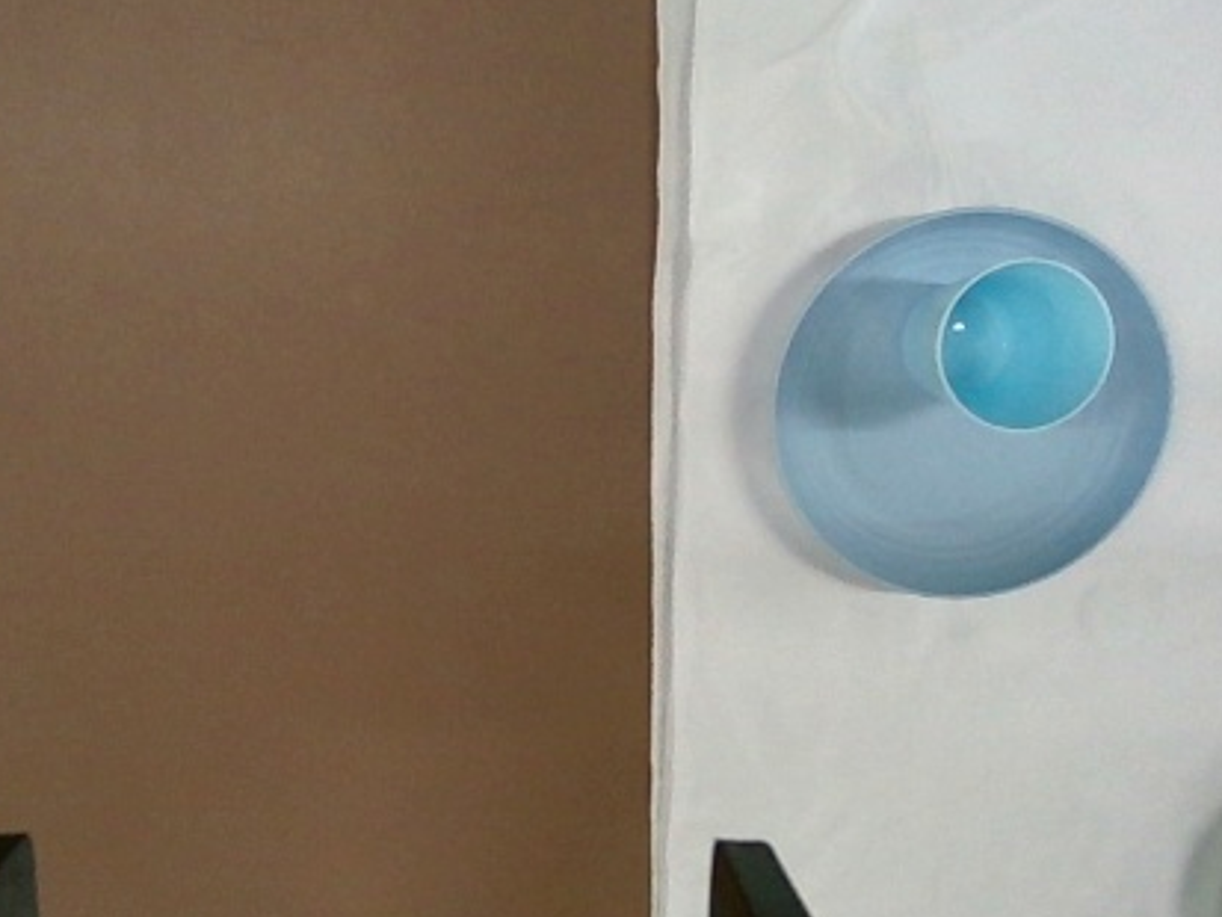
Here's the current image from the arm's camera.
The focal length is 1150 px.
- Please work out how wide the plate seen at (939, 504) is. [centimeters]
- It measures about 19.7 cm.
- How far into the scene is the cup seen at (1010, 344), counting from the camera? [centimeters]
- About 56.1 cm from the camera.
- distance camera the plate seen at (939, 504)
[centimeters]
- About 59.4 cm from the camera.
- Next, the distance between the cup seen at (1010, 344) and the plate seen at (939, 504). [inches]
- Close to 3.5 in.
